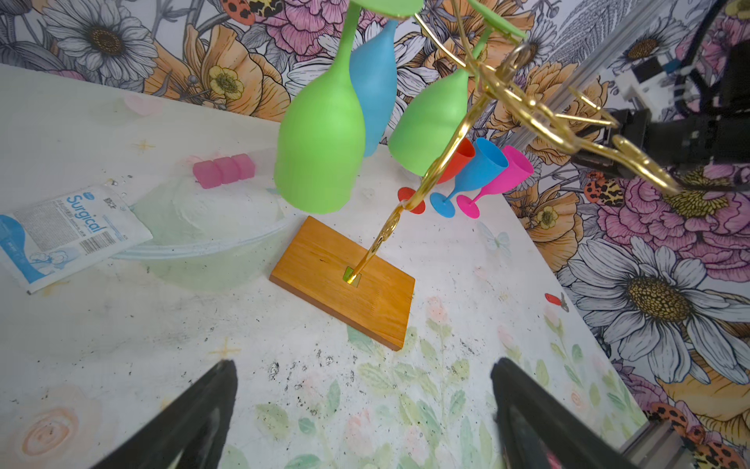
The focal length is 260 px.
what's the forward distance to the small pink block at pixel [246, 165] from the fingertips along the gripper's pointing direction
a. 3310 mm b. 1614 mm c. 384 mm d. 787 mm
c
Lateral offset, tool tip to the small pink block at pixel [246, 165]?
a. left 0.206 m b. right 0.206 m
a
